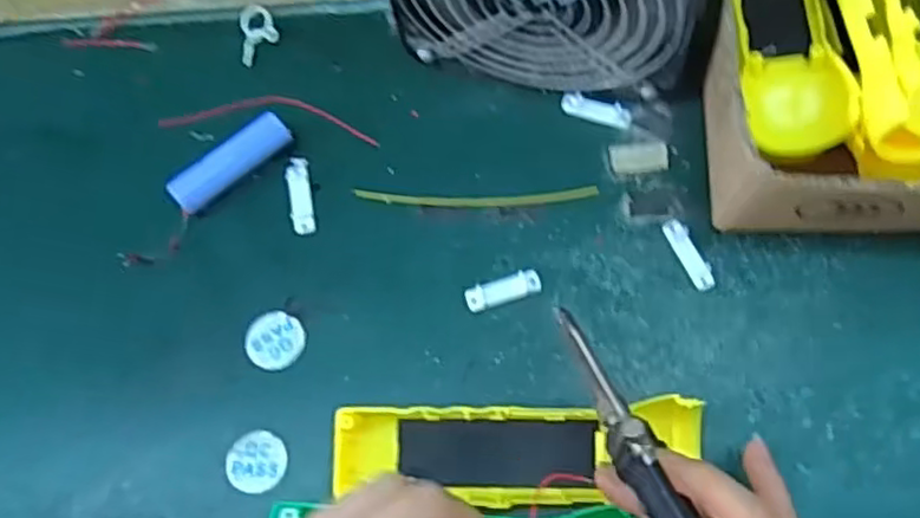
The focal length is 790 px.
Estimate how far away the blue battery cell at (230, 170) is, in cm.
41.1
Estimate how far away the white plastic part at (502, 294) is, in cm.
39.4
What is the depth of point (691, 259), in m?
0.397
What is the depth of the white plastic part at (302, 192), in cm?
41.3
